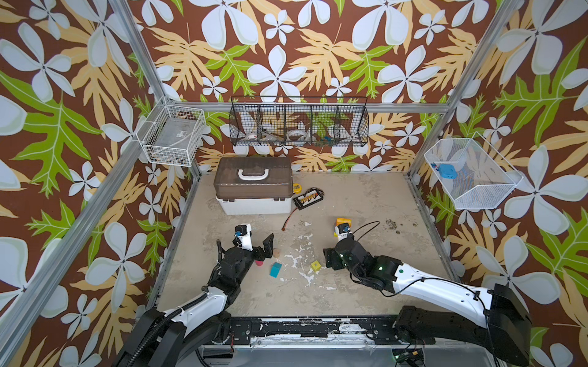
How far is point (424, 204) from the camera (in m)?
1.157
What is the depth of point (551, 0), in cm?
59.1
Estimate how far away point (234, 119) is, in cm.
97.9
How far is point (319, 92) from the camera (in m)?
0.917
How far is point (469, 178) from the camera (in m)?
0.859
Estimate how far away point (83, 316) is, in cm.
57.6
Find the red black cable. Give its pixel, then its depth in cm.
(284, 228), 101.0 cm
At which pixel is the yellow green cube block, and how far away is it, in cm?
(315, 265), 87.7 cm
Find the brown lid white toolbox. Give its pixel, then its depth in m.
(256, 185), 0.890 m
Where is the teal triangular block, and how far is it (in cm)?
(274, 268), 88.3 cm
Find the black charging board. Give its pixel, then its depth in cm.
(313, 195), 110.9 cm
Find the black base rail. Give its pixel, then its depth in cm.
(352, 329), 76.4 cm
